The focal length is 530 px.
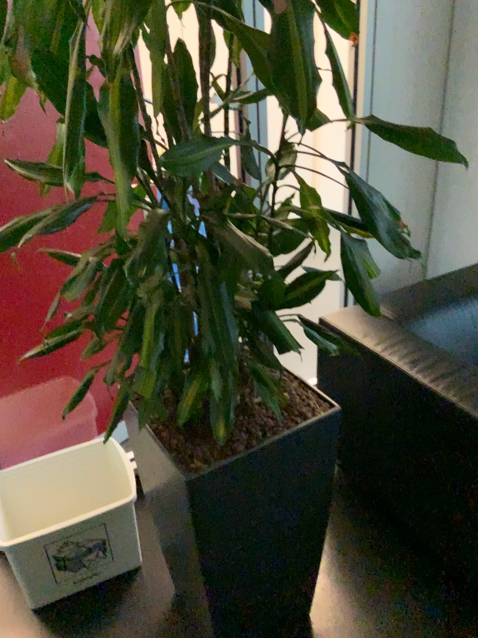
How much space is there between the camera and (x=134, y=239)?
0.81 metres

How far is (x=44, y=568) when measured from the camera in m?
1.56

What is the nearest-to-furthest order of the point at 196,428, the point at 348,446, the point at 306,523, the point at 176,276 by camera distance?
the point at 176,276 → the point at 196,428 → the point at 306,523 → the point at 348,446

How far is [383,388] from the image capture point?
1.58m

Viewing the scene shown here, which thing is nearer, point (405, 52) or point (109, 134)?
point (109, 134)

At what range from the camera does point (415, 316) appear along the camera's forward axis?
1803 millimetres

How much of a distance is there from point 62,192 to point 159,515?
0.94 m

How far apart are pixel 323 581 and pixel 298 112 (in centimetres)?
145

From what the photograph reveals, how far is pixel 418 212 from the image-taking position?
7.38 feet

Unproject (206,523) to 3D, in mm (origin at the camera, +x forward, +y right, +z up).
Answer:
(1114, -65, -442)

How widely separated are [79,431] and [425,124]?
5.86 ft

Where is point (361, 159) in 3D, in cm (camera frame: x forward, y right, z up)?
(196, 45, 56)

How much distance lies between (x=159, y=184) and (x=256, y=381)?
41 cm

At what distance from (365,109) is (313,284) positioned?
4.00ft

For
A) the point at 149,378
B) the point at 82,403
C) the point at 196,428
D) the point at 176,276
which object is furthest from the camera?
the point at 82,403

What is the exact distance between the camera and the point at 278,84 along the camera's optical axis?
62 centimetres

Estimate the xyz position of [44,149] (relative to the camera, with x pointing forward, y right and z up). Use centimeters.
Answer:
(129, -47, 39)

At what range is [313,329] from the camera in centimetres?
103

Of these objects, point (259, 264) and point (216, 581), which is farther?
point (216, 581)

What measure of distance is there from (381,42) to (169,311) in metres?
1.48

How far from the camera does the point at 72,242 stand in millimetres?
1707

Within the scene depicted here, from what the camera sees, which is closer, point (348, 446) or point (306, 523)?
point (306, 523)

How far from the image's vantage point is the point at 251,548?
1273mm
